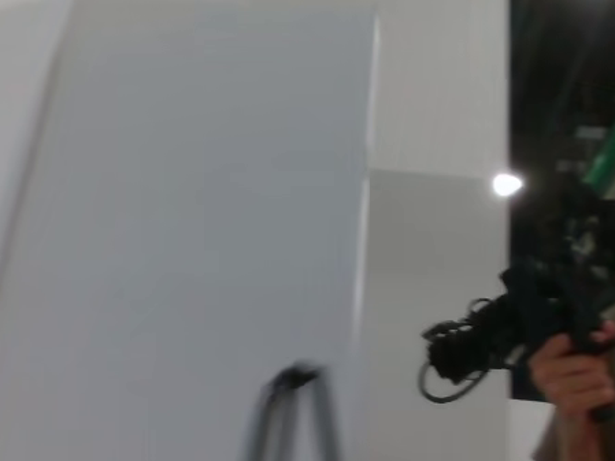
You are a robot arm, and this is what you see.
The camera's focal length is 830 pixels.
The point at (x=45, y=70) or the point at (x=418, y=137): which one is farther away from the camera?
the point at (x=418, y=137)
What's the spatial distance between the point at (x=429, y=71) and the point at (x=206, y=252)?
4.6 ft
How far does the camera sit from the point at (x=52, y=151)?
2.9 ft
